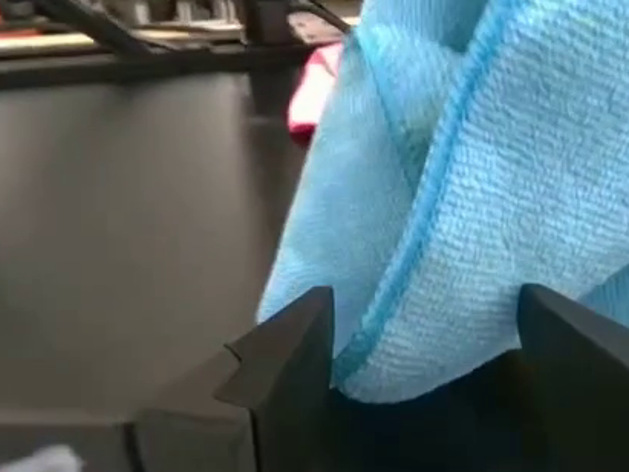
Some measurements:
to reach the pink towel near x=311, y=94 do the jaws go right? Return a boolean.

False

to reach the sky blue towel near x=577, y=141 do the jaws go right? Return a boolean.

True

to reach the white label near x=49, y=469 do the jaws go right? Return a boolean.

False

How far forward until the jaws are level with the sky blue towel near x=577, y=141?

0.2 inches

If the hand keeps moving straight where it points, how far until the fingertips are level with the pink towel near x=311, y=94?

13.6 inches

in gripper frame, up/down to the sky blue towel near x=577, y=141?

Up 1.4 inches

